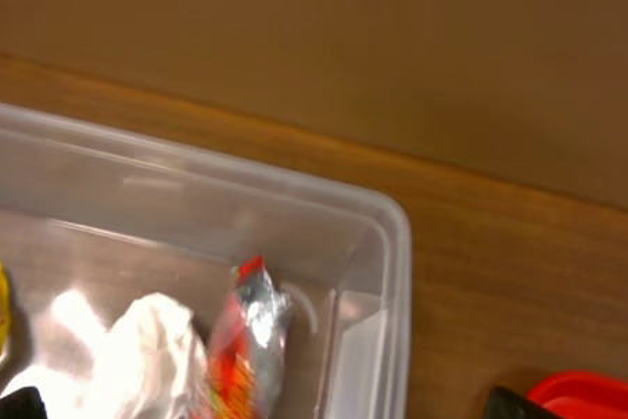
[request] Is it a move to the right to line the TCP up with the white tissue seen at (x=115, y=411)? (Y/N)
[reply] N.
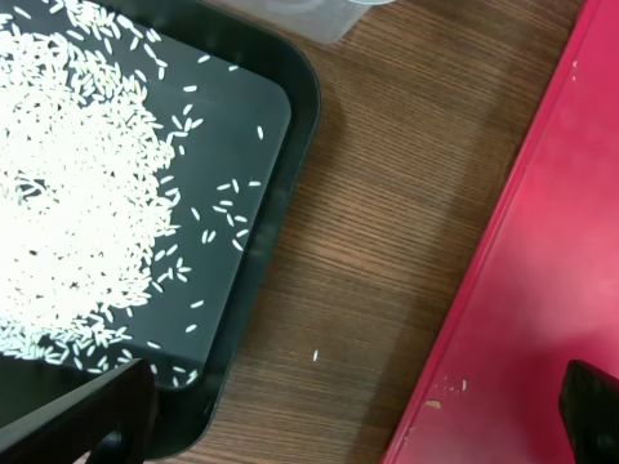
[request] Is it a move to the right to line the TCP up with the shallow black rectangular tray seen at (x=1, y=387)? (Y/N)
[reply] N.
